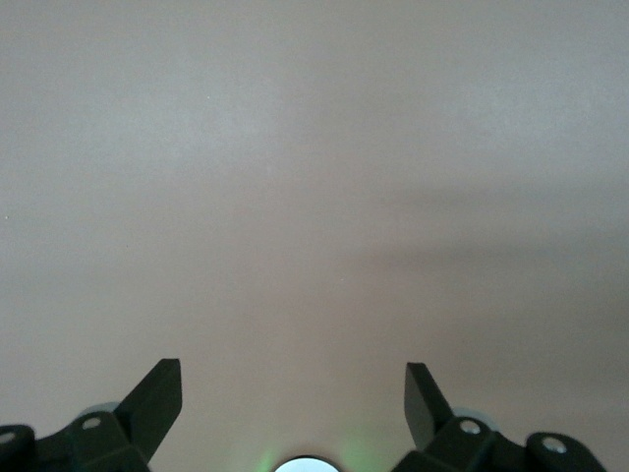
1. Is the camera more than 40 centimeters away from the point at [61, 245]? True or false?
True
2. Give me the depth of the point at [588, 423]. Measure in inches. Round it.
Roughly 26 inches
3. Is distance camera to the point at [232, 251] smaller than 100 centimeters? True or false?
True
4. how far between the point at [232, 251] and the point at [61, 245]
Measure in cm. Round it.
Roughly 28 centimeters
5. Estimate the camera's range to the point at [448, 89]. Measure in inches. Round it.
Roughly 22 inches
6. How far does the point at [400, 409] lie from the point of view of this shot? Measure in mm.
Roughly 663 millimeters
